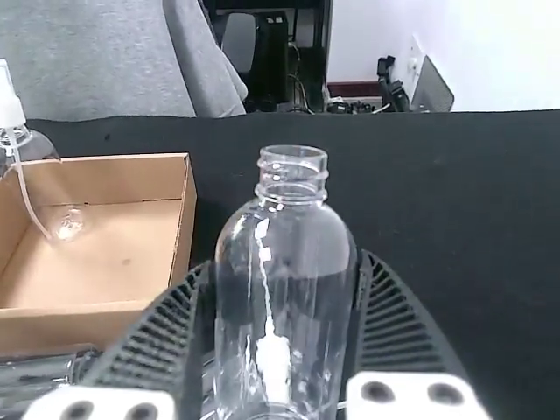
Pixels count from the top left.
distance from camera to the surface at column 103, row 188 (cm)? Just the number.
35.8

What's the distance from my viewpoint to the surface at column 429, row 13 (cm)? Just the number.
122.9

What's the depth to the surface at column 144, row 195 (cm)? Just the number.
36.3

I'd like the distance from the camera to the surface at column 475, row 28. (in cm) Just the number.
98.1

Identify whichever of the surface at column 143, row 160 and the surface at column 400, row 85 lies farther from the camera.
surface at column 400, row 85

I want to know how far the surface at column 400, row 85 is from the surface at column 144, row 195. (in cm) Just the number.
133.6

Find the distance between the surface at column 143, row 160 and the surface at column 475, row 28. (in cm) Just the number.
96.7

